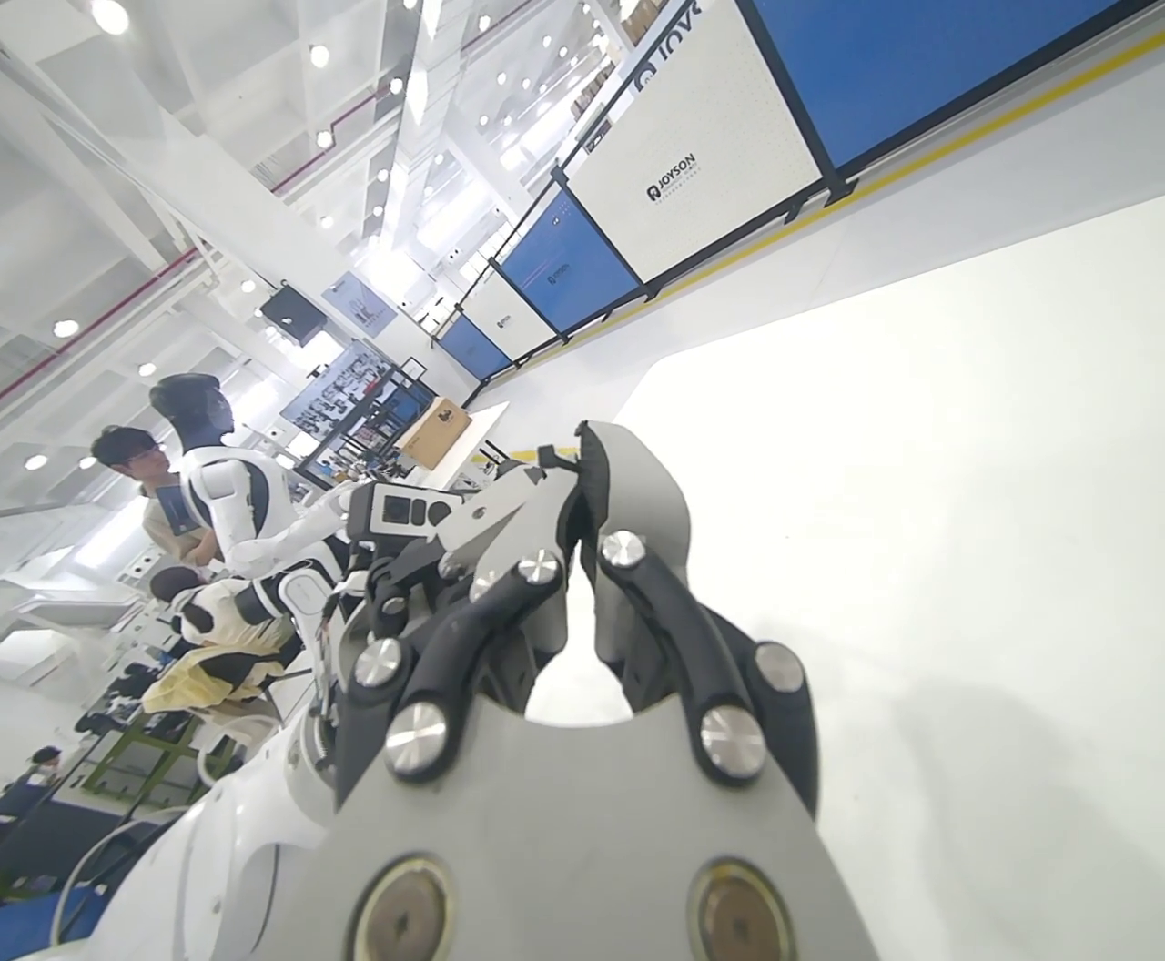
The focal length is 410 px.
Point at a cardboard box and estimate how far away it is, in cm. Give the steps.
Pixel: (426, 441)
Edge pixels: (413, 458), (455, 405)
Apparent size = sqrt((455 - 413)^2 + (458 - 405)^2) = 68 px
Real size: about 29.3 cm
Depth = focal length * real size / apparent size = 410 * 29.3 / 68 = 176.7 cm
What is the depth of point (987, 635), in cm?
20.9
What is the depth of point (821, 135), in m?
1.932
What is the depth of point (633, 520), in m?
0.101
